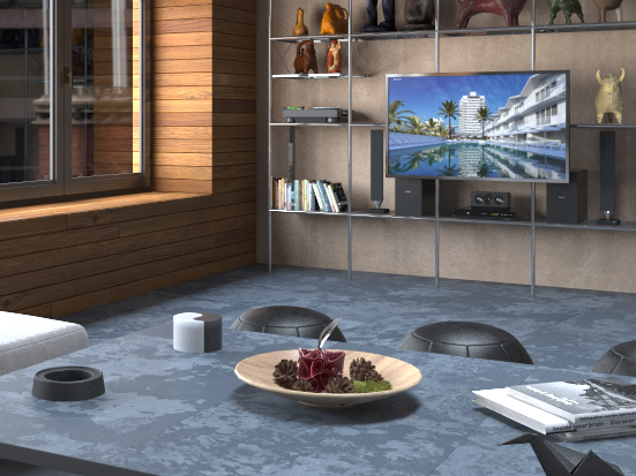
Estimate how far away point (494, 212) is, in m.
6.197
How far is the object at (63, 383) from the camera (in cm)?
224.2
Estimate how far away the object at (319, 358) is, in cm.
218.0
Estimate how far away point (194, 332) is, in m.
2.630
